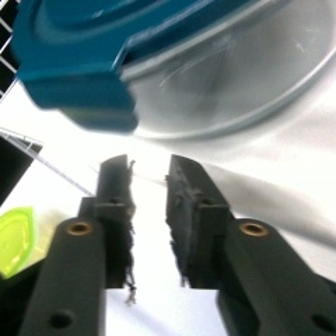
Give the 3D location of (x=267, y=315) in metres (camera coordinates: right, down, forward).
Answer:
(0.017, 0.025, 0.055)

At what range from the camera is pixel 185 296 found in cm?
30.6

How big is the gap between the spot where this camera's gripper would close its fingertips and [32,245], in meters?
0.300

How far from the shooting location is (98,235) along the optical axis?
7.0 cm

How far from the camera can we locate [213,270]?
8.5 cm

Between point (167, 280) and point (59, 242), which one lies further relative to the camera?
point (167, 280)

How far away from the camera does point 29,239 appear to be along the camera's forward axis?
0.356m

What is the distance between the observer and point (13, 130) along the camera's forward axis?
0.763 feet

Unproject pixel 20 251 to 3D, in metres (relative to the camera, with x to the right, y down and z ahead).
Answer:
(-0.184, 0.104, 0.355)

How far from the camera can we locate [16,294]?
0.061 metres

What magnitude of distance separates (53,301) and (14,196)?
1.726 ft

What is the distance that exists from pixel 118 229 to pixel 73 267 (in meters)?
0.022

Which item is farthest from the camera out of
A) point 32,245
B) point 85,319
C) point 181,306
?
point 32,245

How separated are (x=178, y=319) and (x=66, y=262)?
27.1cm

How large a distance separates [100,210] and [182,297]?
0.849ft

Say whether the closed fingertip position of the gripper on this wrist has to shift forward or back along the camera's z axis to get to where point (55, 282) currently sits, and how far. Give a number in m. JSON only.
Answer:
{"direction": "back", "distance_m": 0.057}

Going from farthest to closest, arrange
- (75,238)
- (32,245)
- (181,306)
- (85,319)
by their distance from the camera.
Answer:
(32,245)
(181,306)
(75,238)
(85,319)

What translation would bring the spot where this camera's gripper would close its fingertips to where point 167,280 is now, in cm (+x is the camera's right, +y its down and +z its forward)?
(0.8, 11.2, 21.0)

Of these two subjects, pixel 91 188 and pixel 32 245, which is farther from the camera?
pixel 91 188

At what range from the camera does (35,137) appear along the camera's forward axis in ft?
0.712

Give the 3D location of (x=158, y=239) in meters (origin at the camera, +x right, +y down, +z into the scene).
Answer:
(-0.012, 0.082, 0.350)

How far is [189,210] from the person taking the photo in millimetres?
85

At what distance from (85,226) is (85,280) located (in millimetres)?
19

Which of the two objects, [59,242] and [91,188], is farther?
[91,188]

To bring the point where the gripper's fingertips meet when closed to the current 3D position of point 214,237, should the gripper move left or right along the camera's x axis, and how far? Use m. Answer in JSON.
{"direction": "right", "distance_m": 0.021}

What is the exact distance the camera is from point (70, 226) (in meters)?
0.073
